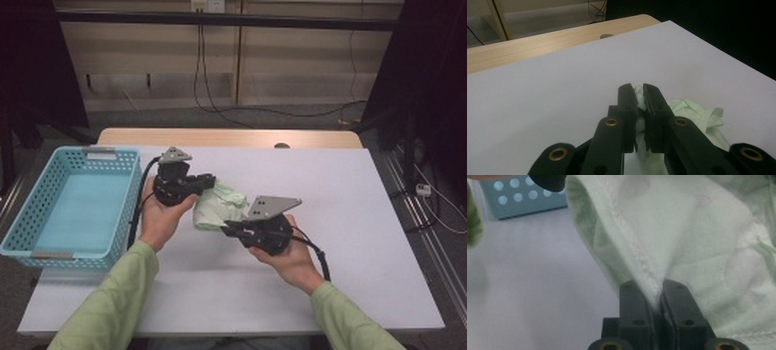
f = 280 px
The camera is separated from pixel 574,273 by 9.9 inches.
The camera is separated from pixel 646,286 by 3.9 inches.
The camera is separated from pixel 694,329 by 2.9 inches.
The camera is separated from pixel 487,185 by 10.7 inches.
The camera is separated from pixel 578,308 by 8.8 inches.
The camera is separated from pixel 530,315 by 8.6 inches.
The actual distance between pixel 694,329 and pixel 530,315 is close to 6.8 inches.
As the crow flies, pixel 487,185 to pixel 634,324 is 9.8 inches.
